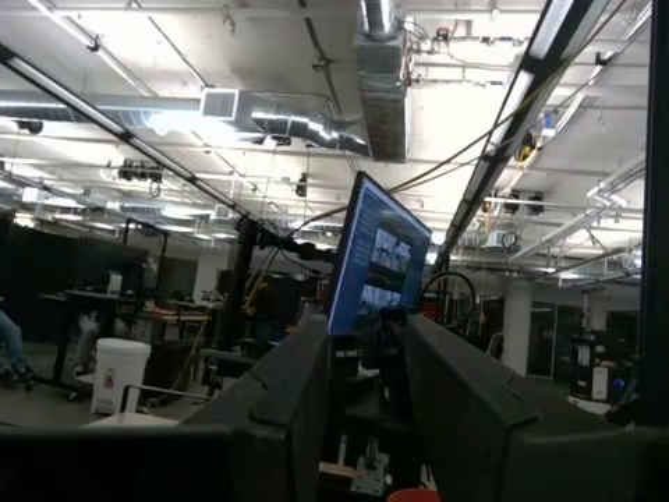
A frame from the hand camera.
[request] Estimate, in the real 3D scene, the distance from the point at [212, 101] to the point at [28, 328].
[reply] ~255.5 cm.
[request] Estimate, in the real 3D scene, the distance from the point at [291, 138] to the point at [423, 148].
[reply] ~115.8 cm.
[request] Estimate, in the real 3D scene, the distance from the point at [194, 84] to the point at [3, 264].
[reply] ~224.3 cm.
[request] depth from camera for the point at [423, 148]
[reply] ~399.6 cm.
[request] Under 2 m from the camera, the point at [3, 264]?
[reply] No.
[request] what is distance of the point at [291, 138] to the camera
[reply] ~374.3 cm.
